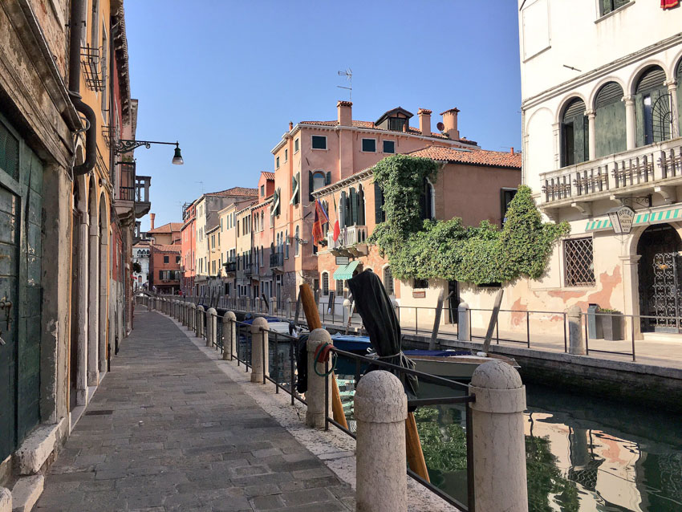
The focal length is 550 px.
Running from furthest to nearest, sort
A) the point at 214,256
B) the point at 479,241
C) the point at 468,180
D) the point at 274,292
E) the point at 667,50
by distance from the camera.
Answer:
the point at 214,256, the point at 274,292, the point at 468,180, the point at 479,241, the point at 667,50

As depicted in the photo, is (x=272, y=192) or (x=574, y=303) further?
(x=272, y=192)

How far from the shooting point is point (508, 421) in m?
3.09

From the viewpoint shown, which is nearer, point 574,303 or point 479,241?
point 574,303

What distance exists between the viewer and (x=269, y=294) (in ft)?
144

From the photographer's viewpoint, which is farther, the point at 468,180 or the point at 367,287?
the point at 468,180

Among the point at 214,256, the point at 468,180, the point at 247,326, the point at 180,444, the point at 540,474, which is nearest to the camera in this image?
the point at 180,444

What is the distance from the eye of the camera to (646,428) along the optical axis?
935 cm

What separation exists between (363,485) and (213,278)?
59601 millimetres

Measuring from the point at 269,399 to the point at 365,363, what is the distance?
2517 millimetres

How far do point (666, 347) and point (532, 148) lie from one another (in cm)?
772

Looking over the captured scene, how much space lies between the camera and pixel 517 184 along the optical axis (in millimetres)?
26047

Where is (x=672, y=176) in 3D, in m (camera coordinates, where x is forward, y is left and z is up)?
(12.72, -7.67, 1.85)

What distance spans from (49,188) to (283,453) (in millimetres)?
3236

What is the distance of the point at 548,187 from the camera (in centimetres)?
1634

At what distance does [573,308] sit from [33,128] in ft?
36.7

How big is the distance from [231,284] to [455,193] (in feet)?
117

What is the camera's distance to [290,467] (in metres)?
4.70

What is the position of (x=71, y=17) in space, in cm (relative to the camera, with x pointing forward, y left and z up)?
(596, 292, 259)

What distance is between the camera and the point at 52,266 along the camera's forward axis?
193 inches

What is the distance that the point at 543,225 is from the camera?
16922 mm

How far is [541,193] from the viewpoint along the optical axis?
1684cm

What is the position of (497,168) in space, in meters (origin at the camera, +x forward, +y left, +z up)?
(25.33, -7.19, 4.05)
